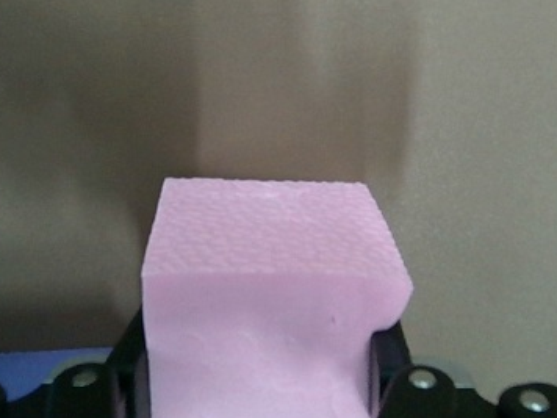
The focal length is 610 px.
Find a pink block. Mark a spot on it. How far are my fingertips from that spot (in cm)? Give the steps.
Where the fingertips would meet: at (268, 349), depth ~ 16.4 cm
Pink block: at (273, 281), depth ~ 12.8 cm
Forward = object depth - fingertip depth = 12.8 - 16.4 = -3.6 cm
Right of the fingertips ~ 0.3 cm
Down from the fingertips ~ -2.8 cm
Total distance = sqrt(forward**2 + right**2 + down**2) = sqrt((-3.6)**2 + 0.3**2 + (-2.8)**2) = 4.6 cm
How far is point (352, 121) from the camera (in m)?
0.180
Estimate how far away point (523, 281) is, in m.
0.195
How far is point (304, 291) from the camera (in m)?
0.129
